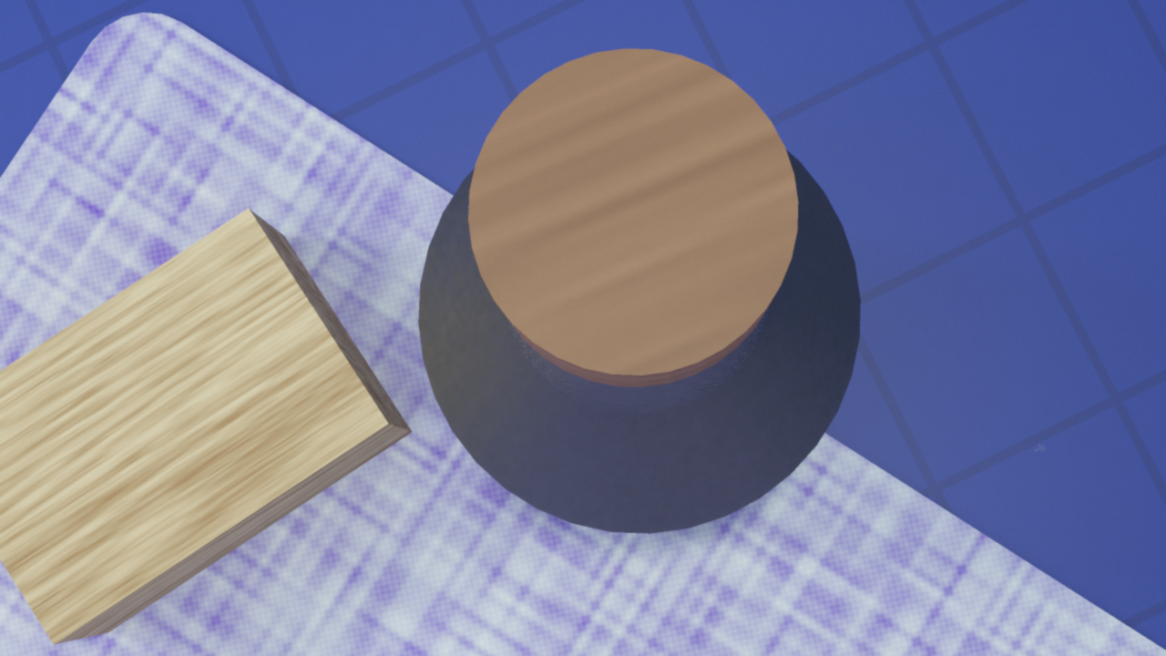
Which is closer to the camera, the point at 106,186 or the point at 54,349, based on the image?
the point at 54,349

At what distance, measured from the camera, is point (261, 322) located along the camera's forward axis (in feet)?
1.257

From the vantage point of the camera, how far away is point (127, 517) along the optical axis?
1.249 feet

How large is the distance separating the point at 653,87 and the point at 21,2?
0.903ft

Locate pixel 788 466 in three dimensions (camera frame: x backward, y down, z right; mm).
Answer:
(-275, 18, 27)

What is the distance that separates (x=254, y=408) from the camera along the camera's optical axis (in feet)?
1.252

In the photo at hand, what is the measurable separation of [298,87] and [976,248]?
142 mm

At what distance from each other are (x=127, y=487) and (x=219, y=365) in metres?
0.028

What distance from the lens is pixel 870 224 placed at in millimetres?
421

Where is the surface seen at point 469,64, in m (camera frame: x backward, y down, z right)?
(-0.427, -0.054, -0.023)

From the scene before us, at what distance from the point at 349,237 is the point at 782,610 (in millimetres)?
115

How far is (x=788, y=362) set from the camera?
253 millimetres

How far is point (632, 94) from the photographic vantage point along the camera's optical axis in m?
0.189

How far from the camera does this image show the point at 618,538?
0.416 m

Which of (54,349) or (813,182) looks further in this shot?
(54,349)

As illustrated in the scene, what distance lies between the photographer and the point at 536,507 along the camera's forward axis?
278mm

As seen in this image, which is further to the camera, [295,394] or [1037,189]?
[1037,189]
